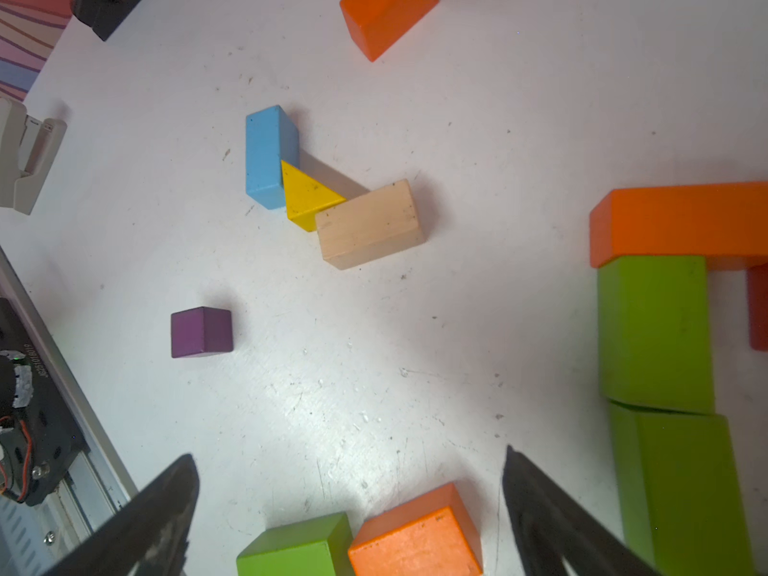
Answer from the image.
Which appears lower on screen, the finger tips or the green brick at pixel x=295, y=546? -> the green brick at pixel x=295, y=546
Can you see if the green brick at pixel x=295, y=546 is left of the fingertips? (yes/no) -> yes
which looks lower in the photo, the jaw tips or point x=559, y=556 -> point x=559, y=556
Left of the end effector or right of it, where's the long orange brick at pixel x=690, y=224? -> right
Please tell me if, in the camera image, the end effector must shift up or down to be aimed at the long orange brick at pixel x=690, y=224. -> up
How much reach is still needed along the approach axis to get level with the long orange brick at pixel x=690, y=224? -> approximately 77 millimetres
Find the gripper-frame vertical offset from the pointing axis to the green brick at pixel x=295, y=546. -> down 110 millimetres
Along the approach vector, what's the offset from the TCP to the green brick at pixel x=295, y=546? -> approximately 37 millimetres
